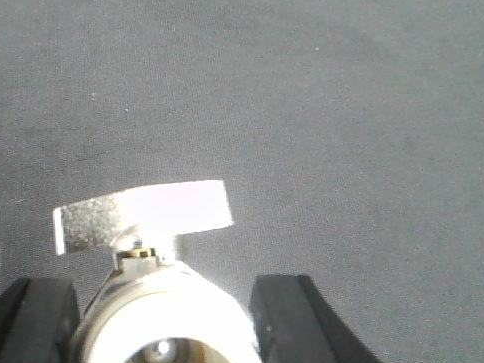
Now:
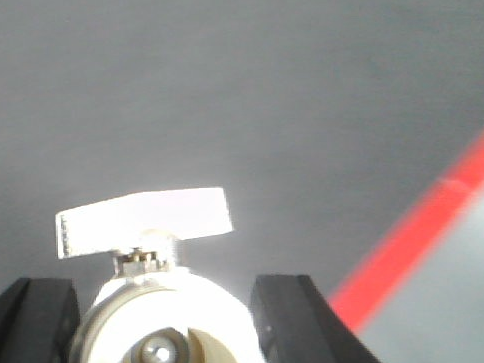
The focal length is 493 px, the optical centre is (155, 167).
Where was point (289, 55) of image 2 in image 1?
[263, 96]
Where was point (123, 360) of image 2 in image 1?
moved
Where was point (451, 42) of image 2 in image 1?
[427, 74]
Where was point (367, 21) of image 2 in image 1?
[341, 56]
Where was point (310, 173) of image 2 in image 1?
[290, 221]
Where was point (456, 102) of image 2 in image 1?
[434, 138]
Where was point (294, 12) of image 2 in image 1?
[266, 50]
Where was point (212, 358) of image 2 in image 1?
moved
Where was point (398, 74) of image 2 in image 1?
[374, 111]
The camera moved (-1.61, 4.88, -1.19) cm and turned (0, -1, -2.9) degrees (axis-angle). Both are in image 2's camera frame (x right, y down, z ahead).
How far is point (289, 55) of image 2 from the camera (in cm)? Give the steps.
Same point in image 1: (263, 96)
Lens distortion: small
With the camera's turn undone = (263, 96) rotated by (0, 1, 2.9) degrees = (276, 102)
Disparity in y = 102 - 55 = 47 px
Pixels from centre = 102 - 167 = -65 px
Depth = (focal length * move down - pixels from centre * move ahead) / disparity = (493 * 4.88 - (-65) * (-1.19)) / 47 = (2405.84 - 77.35) / 47 = 2328.49 / 47 = 49.5 cm
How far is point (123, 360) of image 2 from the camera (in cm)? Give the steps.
Same point in image 1: it moved, so can't triangulate
Depth ≈ 11.0 cm
